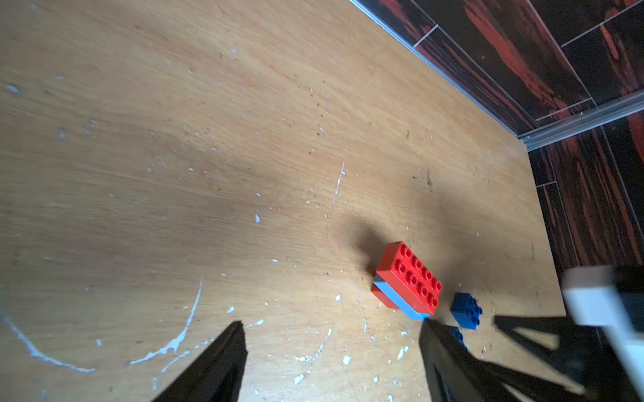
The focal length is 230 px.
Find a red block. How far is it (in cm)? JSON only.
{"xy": [403, 271], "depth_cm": 20.2}
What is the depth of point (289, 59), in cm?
26.8
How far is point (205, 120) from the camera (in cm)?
19.9
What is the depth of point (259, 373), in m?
0.176
